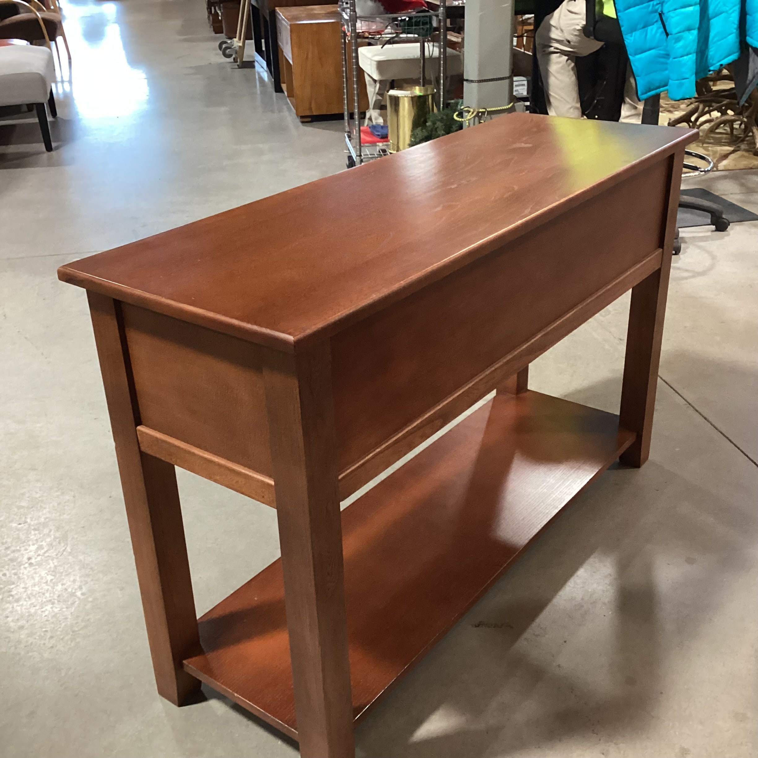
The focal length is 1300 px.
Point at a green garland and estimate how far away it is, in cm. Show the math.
Position in the image: (437, 125)
Opposite edges: (409, 145), (460, 106)
Size in the image = sqrt((460 - 409)**2 + (145 - 106)**2) = 64 px
Actual size ~ 22.4 cm
Distance from the camera = focal length * actual size / size in the image = 1300 * 22.4 / 64 = 455.0 cm
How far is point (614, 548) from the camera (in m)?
2.49
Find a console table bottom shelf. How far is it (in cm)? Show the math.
Position in the image: (418, 549)
Opposite edges: (227, 694), (606, 412)
Size in the image = sqrt((606 - 227)**2 + (694 - 412)**2) = 472 px
Actual size ~ 87.0 cm
Distance from the camera = focal length * actual size / size in the image = 1300 * 87.0 / 472 = 239.6 cm
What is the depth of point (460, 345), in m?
1.95
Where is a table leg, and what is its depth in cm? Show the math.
Position in the image: (148, 516)
Opposite edges: (99, 295), (187, 698)
Size in the image = sqrt((187 - 99)**2 + (698 - 295)**2) = 412 px
Actual size ~ 63.8 cm
Distance from the camera = focal length * actual size / size in the image = 1300 * 63.8 / 412 = 201.3 cm
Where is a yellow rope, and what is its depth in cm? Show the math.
Position in the image: (477, 112)
Opposite edges: (452, 117), (512, 106)
Size in the image = sqrt((512 - 452)**2 + (117 - 106)**2) = 61 px
Actual size ~ 21.0 cm
Distance from the camera = focal length * actual size / size in the image = 1300 * 21.0 / 61 = 447.5 cm
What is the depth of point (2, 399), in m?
3.13
